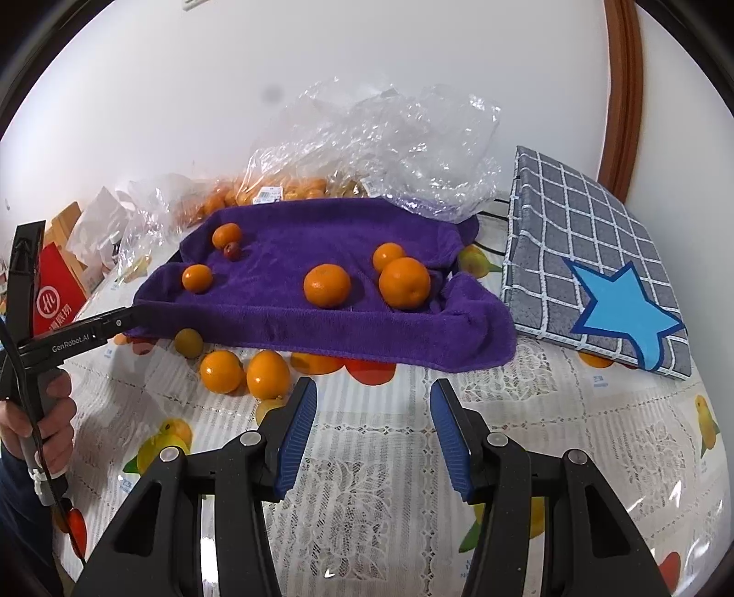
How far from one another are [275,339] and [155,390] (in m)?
0.129

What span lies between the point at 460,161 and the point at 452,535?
0.368 meters

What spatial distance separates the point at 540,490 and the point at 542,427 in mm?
122

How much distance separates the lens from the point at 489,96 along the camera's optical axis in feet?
1.158

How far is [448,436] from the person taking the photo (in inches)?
3.49

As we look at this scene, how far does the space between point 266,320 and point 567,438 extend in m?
0.239

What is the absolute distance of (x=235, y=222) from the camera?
0.361 m

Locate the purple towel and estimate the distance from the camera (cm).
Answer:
(268, 268), 29.5 cm

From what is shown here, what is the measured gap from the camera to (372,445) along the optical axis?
16.4 cm

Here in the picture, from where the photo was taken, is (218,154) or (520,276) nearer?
(520,276)

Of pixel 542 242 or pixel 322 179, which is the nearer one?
pixel 542 242

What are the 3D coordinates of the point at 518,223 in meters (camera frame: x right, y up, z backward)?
(0.173, 0.106, -0.293)

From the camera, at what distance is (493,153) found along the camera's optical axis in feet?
1.408

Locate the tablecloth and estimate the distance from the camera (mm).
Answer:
[367,459], 158 mm

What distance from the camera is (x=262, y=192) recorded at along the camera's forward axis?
0.417m

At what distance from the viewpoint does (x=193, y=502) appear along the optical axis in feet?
0.186

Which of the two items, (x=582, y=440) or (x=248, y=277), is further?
(x=248, y=277)

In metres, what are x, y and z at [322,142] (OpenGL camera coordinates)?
(-0.083, 0.280, -0.400)

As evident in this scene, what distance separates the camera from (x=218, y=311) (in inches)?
8.13
